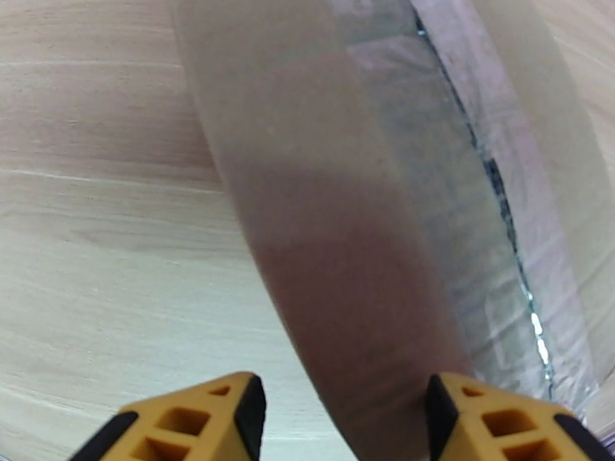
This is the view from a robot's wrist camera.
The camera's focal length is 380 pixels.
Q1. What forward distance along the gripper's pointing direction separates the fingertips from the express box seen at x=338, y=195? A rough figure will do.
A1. 1 inch

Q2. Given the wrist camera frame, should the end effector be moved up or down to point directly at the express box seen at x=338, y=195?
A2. up

